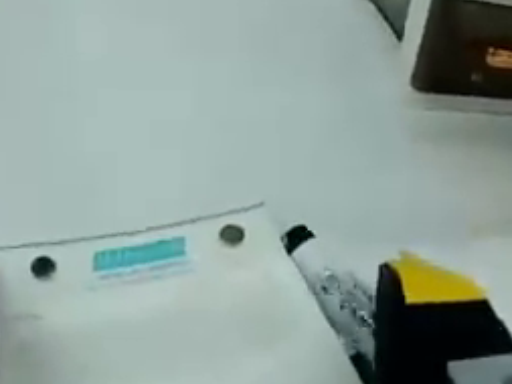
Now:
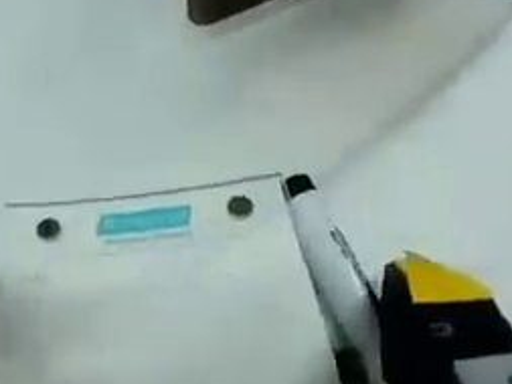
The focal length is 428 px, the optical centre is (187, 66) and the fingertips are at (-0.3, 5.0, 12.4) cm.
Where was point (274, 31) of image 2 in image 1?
[476, 123]
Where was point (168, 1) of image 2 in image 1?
[402, 64]
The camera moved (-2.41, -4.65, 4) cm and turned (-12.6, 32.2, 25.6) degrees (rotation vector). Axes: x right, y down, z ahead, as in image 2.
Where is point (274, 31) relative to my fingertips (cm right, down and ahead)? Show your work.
Match in image 1: (476, 123)
Lens distortion: too large to triangulate
Estimated depth ~ 21.7 cm
Right of the camera = (x - centre x) * depth / focal length = (274 - 187) * 21.7 / 428 = 4.4 cm
Down from the camera = (y - centre y) * depth / focal length = (31 - 66) * 21.7 / 428 = -1.8 cm
From the fingertips = (right, down, depth) - fingertips = (4.4, -1.8, 21.7) - (-0.3, 5.0, 12.4) = (4.7, -6.8, 9.3) cm
Between the fingers? no
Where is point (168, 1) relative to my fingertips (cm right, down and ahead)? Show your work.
Match in image 1: (402, 64)
Lens distortion: too large to triangulate
Estimated depth ~ 21.2 cm
Right of the camera = (x - centre x) * depth / focal length = (168 - 187) * 21.2 / 428 = -0.9 cm
Down from the camera = (y - centre y) * depth / focal length = (1 - 66) * 21.2 / 428 = -3.2 cm
From the fingertips = (right, down, depth) - fingertips = (-0.9, -3.2, 21.2) - (-0.3, 5.0, 12.4) = (-0.6, -8.2, 8.8) cm
Between the fingers? no
